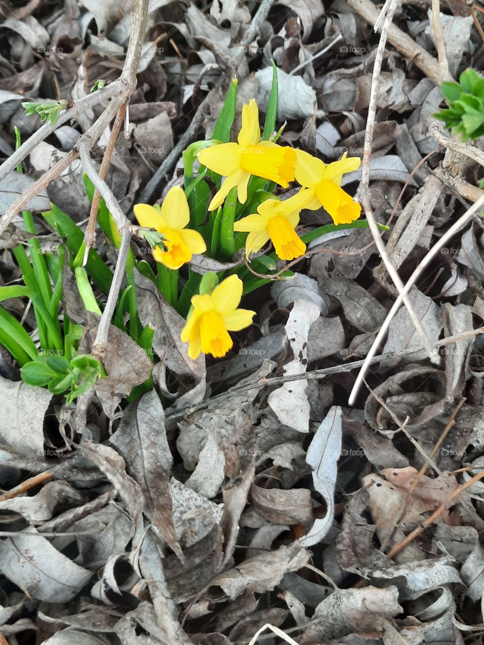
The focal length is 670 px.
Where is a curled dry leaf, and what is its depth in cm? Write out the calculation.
Location: (324, 471)
Edges: (315, 543), (334, 405)
Apparent span = √((334 - 315)² + (543 - 405)²) = 139 px
Actual span ≈ 8.5 cm
Distance from the camera = focal length · actual span / apparent span = 670 · 8.5 / 139 = 41.0 cm
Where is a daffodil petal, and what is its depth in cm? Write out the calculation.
Location: (250, 125)
Edges: (248, 145), (252, 99)
Apparent span = √((252 - 248)² + (145 - 99)²) = 46 px
Actual span ≈ 2.5 cm
Distance from the camera = focal length · actual span / apparent span = 670 · 2.5 / 46 = 36.4 cm
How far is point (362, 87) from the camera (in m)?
0.50
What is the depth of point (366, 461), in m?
0.43
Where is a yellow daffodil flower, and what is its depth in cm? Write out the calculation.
Location: (248, 159)
Edges: (208, 205), (291, 147)
Apparent span = √((291 - 208)² + (205 - 147)²) = 101 px
Actual span ≈ 5.4 cm
Distance from the camera = focal length · actual span / apparent span = 670 · 5.4 / 101 = 35.8 cm
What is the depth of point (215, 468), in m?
0.40
